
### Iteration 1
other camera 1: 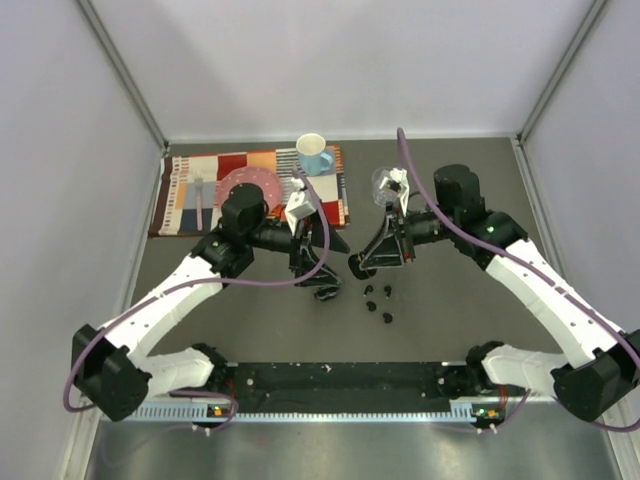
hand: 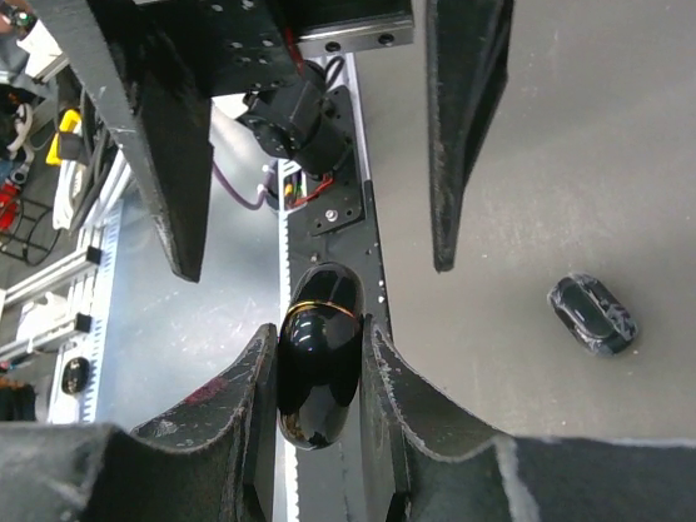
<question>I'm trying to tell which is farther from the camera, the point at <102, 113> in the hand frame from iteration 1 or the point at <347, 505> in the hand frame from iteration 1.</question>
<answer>The point at <347, 505> in the hand frame from iteration 1</answer>
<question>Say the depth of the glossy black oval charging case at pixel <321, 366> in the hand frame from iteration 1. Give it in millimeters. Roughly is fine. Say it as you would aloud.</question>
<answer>One hundred twenty-five millimetres</answer>

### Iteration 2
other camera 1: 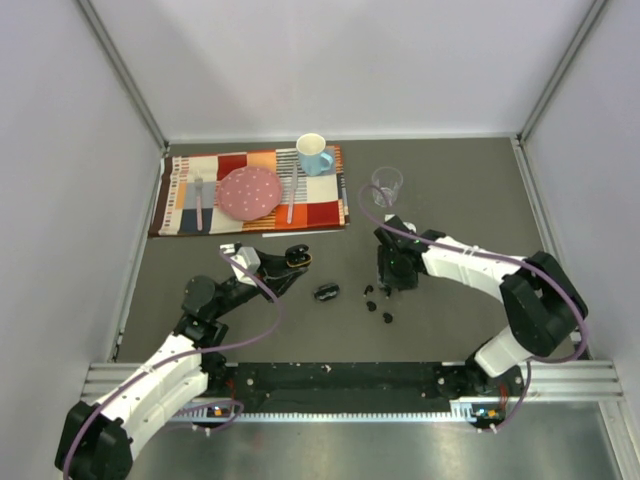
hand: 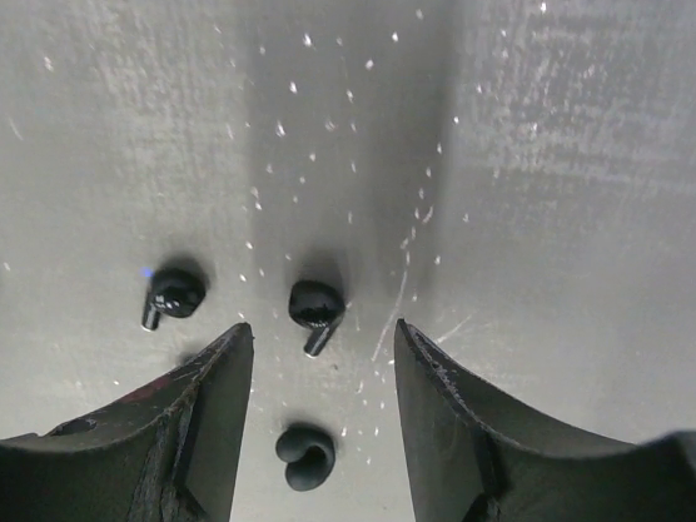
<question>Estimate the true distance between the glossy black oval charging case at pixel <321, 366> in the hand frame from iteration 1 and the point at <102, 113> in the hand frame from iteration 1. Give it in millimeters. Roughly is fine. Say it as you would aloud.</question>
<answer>One hundred one millimetres</answer>

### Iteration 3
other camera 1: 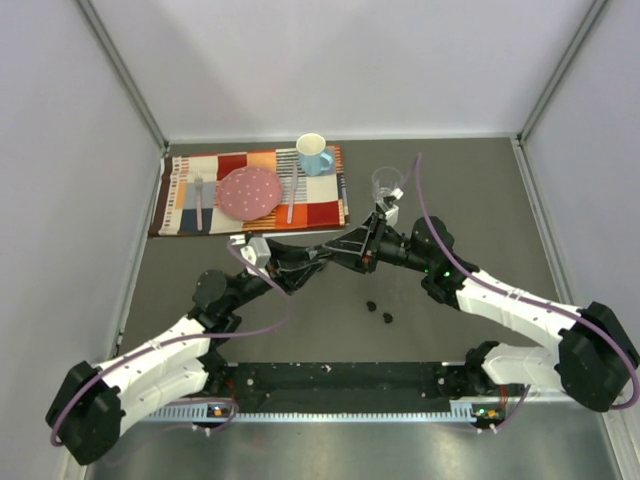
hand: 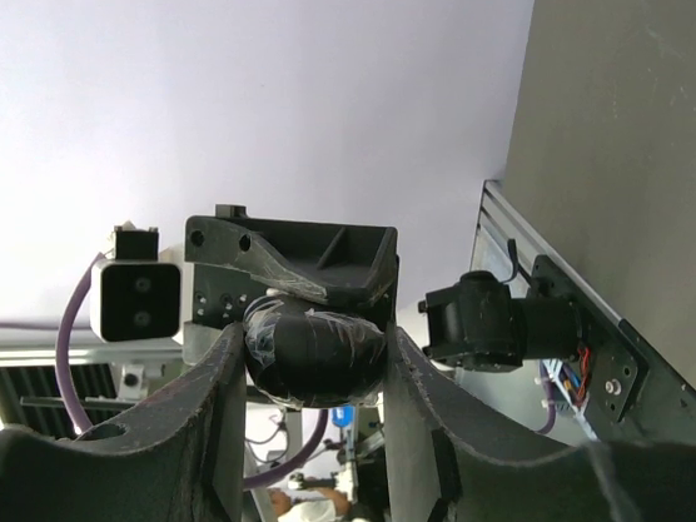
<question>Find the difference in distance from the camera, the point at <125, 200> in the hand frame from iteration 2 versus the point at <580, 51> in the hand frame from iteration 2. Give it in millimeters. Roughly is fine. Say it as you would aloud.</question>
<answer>Thirty-two millimetres</answer>
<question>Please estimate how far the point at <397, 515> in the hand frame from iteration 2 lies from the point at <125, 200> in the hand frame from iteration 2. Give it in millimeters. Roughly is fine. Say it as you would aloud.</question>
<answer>One hundred seventy-seven millimetres</answer>
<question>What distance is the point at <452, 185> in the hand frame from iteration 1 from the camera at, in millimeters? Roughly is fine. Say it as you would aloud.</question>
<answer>One hundred thirty-nine millimetres</answer>
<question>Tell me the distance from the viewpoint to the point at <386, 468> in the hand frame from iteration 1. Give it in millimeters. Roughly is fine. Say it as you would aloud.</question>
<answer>Seventy-eight millimetres</answer>
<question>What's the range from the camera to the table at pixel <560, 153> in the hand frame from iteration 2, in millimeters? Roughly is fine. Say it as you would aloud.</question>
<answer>One hundred twenty-nine millimetres</answer>
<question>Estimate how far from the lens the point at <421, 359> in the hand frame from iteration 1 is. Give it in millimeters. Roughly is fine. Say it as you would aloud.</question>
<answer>Four hundred forty-four millimetres</answer>
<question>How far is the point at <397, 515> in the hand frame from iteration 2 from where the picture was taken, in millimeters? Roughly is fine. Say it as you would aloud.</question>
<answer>Two hundred twenty-one millimetres</answer>
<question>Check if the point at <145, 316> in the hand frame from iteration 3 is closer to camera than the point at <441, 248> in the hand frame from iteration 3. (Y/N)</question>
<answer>Y</answer>
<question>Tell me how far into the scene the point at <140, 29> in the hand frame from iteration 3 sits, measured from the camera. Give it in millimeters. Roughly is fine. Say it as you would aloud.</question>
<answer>Five hundred ninety-eight millimetres</answer>
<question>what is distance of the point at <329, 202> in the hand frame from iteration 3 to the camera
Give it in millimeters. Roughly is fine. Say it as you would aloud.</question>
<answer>Seven hundred thirty-two millimetres</answer>
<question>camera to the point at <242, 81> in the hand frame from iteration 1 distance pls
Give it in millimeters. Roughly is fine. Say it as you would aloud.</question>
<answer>One hundred eighty-nine millimetres</answer>
